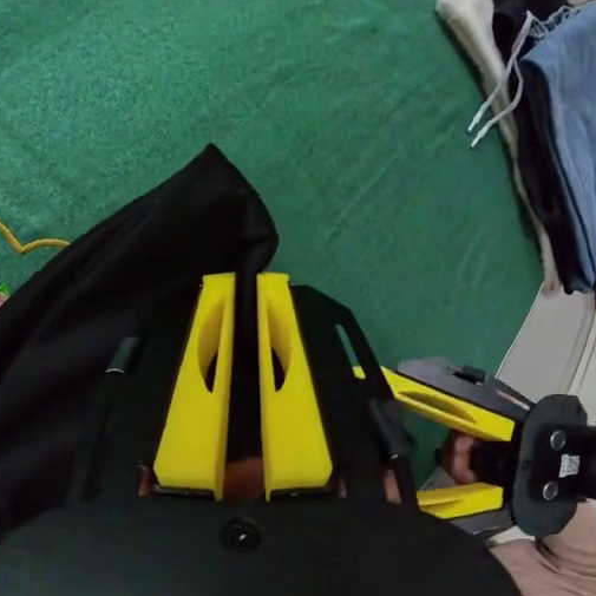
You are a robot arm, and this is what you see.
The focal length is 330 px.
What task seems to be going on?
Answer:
Handling or folding clothes
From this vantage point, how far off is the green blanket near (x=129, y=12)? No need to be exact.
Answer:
16 cm
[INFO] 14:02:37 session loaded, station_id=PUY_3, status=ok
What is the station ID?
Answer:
PUY_3
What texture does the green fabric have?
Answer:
Soft and fuzzy
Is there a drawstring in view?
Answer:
Yes, a pale drawstring hangs from the clothes at the top right.
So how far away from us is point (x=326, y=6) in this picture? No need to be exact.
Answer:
23 cm
